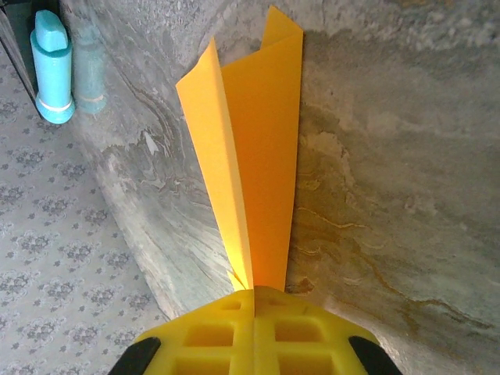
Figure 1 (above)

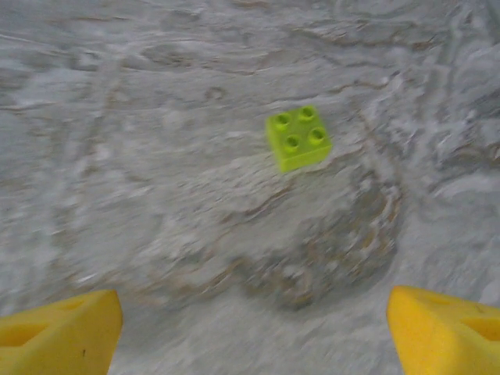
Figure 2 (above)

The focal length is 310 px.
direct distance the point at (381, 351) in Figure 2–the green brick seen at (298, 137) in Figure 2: 12.6 cm
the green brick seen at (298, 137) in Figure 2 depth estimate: 18.2 cm
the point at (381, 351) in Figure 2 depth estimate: 16.2 cm
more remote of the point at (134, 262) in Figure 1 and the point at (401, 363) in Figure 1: the point at (134, 262) in Figure 1
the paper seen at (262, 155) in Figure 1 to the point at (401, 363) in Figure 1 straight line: 8.3 cm
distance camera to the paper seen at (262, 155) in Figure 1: 9.5 cm
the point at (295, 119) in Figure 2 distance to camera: 18.8 cm
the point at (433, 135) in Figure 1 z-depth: 6.2 cm
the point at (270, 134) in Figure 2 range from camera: 19.4 cm
